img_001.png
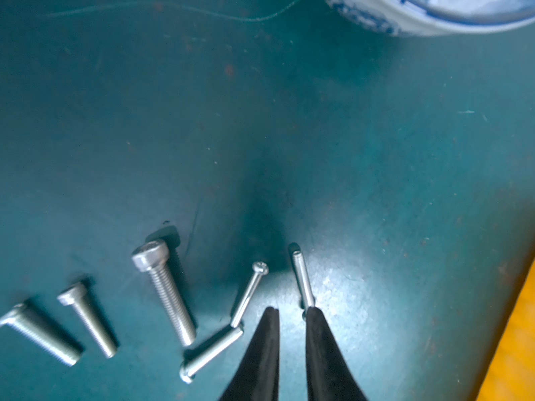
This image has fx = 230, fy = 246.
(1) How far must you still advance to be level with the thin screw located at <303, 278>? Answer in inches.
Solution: 0.8 in.
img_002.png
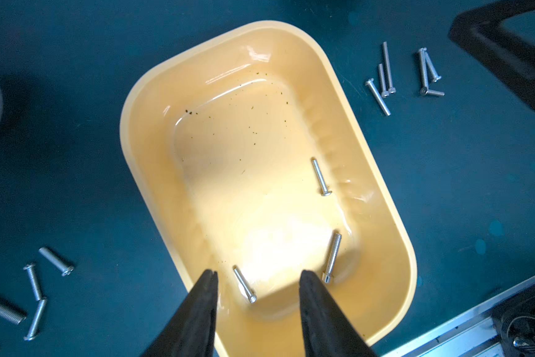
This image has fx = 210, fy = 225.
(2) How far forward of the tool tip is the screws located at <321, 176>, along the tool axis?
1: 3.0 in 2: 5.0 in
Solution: 2
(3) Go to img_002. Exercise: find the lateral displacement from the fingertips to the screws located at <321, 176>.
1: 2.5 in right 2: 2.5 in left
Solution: 1
